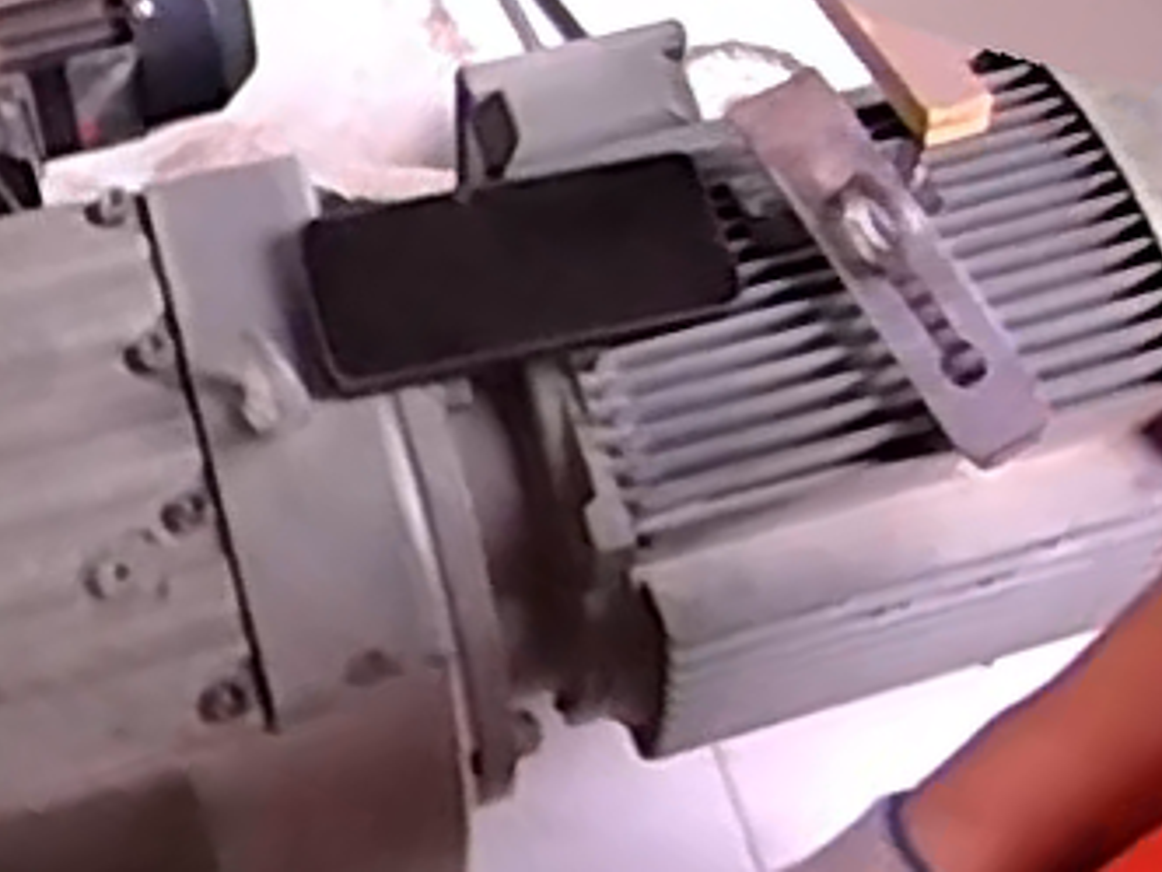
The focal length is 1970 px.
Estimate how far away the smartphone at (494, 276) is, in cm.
75.0
